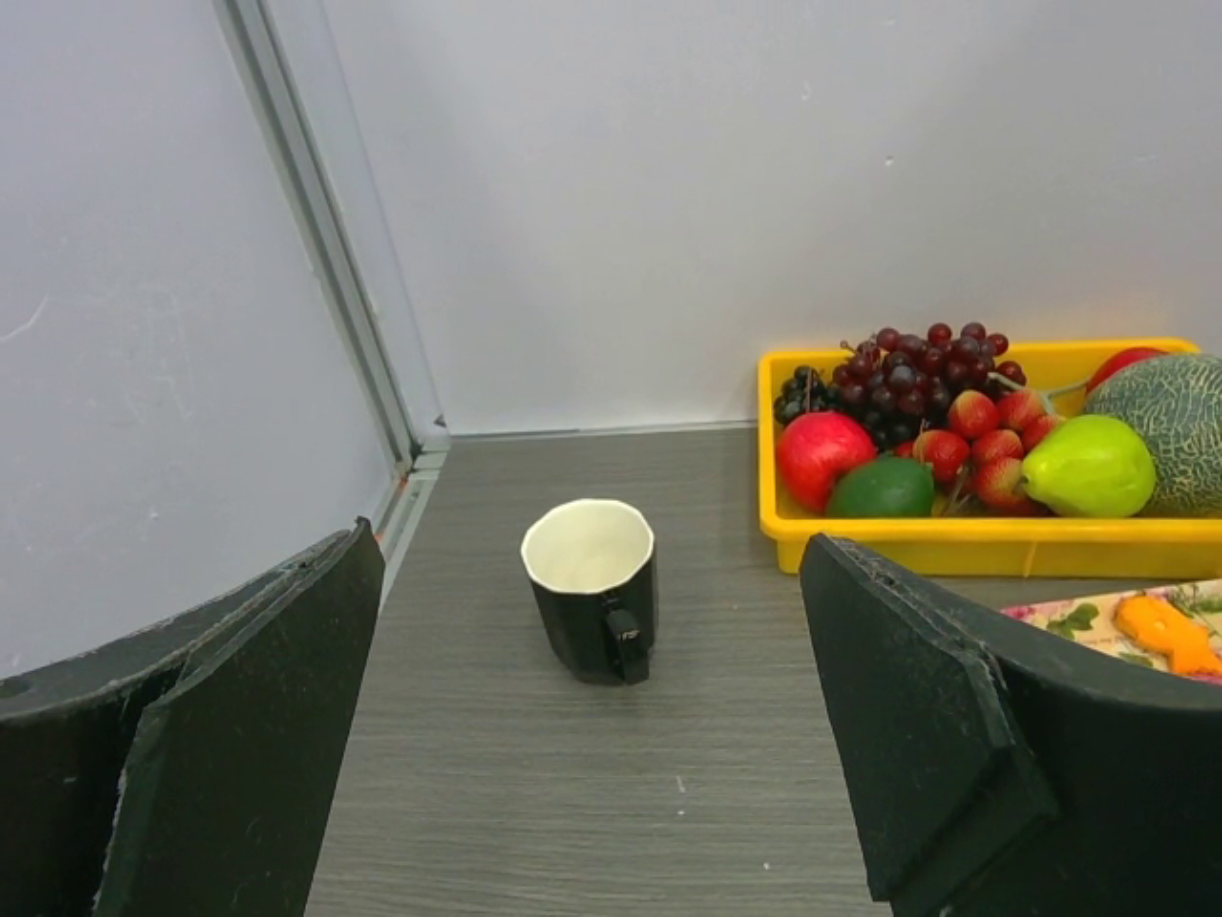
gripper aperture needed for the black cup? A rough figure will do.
8 cm
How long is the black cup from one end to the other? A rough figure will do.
12 cm
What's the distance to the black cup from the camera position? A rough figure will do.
51 cm
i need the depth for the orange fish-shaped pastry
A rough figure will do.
47 cm
